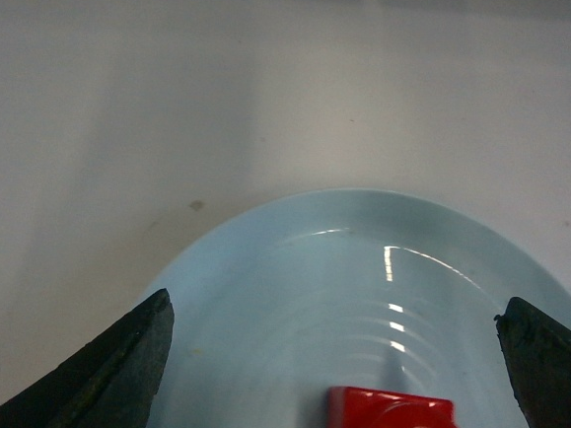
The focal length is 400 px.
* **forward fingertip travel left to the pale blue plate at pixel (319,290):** 4.6cm
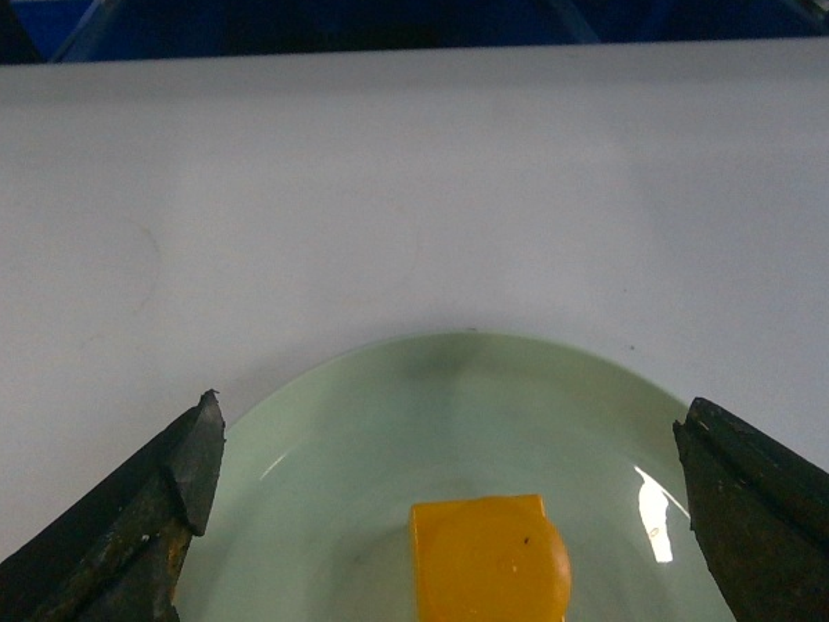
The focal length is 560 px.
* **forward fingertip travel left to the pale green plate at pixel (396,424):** 5.0cm
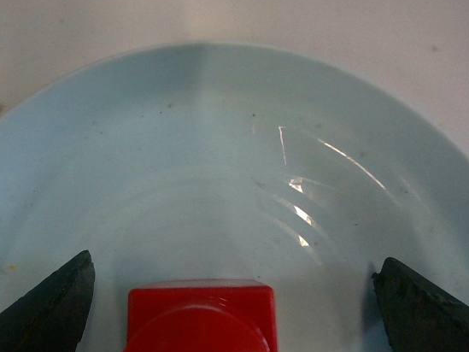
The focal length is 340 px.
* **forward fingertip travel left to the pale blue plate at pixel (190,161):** 3.1cm
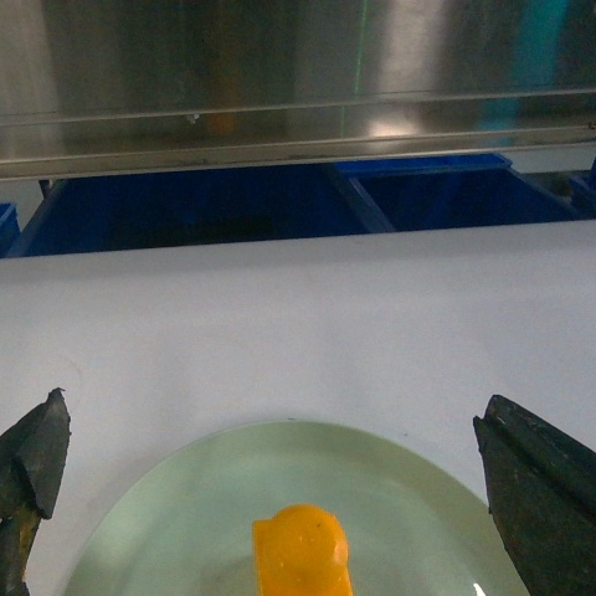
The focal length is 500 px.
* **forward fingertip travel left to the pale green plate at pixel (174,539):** 5.2cm
